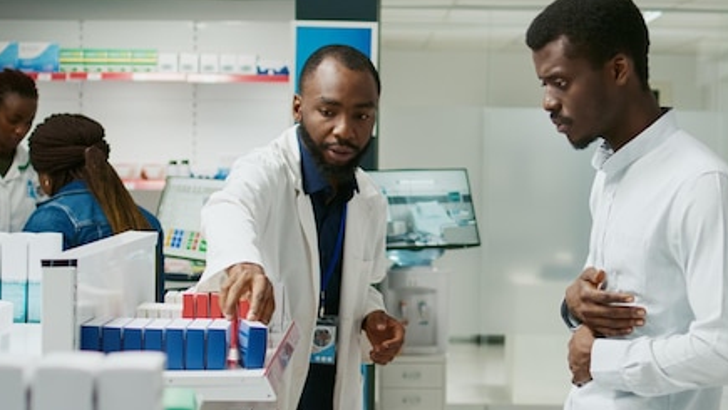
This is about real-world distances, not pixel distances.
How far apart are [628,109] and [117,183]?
65.3 inches

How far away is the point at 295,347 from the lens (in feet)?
7.46

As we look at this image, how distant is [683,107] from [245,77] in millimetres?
3002

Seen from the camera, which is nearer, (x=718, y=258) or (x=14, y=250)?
(x=718, y=258)

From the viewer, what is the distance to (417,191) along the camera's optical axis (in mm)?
5381

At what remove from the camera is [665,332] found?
188 centimetres

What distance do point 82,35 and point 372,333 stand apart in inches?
217

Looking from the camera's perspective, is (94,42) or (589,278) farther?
(94,42)

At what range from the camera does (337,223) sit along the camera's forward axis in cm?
268

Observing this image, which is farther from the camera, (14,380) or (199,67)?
(199,67)

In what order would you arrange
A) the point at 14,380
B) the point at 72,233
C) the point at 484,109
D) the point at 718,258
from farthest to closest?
the point at 484,109
the point at 72,233
the point at 718,258
the point at 14,380

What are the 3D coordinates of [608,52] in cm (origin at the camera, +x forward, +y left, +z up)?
(191, -44, 27)

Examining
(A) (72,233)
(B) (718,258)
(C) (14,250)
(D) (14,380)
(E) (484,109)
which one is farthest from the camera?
(E) (484,109)

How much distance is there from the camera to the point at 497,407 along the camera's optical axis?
7182 mm

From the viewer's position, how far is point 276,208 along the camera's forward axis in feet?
8.26

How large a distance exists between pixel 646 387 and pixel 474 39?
5.94 m

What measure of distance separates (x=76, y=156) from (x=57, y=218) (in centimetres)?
29

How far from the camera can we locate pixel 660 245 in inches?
72.8

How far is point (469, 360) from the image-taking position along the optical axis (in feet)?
24.7

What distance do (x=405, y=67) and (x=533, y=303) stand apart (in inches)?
74.7

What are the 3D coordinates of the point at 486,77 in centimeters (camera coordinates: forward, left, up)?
(735, -84, 87)

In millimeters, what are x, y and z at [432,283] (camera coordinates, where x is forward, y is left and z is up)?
(5064, -325, -372)

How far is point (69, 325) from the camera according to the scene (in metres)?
1.67
